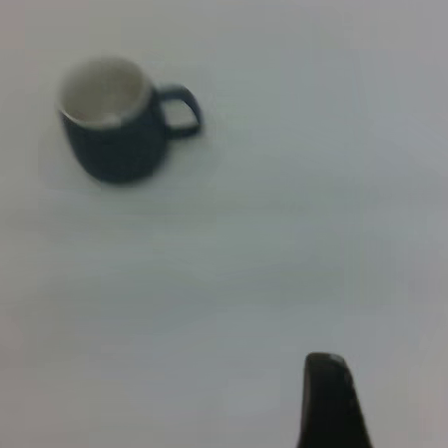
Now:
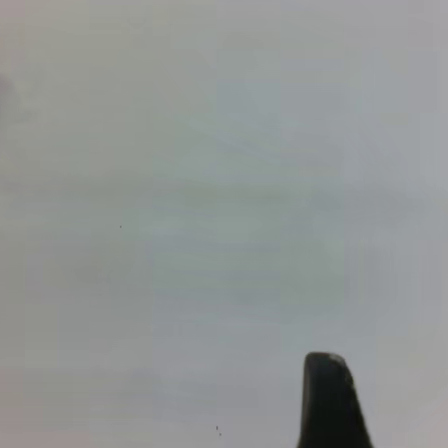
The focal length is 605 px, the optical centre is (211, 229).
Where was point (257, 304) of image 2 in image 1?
[307, 329]
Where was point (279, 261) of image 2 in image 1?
[325, 283]
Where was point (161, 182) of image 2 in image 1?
[198, 216]
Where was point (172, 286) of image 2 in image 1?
[220, 320]
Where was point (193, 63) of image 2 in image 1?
[216, 93]
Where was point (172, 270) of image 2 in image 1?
[218, 304]
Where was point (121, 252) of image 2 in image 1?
[167, 291]
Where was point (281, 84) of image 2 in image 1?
[306, 103]
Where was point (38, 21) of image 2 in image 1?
[63, 71]
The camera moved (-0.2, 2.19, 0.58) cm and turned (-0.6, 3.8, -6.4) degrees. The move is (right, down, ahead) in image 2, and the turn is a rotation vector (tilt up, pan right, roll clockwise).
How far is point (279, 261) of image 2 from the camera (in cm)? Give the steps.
In image 1: (325, 283)
Lens distortion: small
Without the rotation = (325, 283) rotated by (0.6, -3.8, 6.4) degrees = (278, 286)
Shift in y = 286 - 261 = 25 px
Pixels from centre = 286 - 229 = 57 px
Depth = (focal length * move down - pixels from centre * move ahead) / shift = (605 * 2.19 - 57 * 0.58) / 25 = (1324.95 - 33.06) / 25 = 1291.89 / 25 = 51.7 cm
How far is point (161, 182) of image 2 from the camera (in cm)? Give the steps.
In image 1: (198, 216)
Lens distortion: small
Without the rotation = (198, 216) rotated by (0.6, -3.8, 6.4) degrees = (160, 206)
Shift in y = 206 - 182 = 24 px
Pixels from centre = 206 - 229 = -23 px
Depth = (focal length * move down - pixels from centre * move ahead) / shift = (605 * 2.19 - (-23) * 0.58) / 24 = (1324.95 - (-13.34)) / 24 = 1338.29 / 24 = 55.8 cm
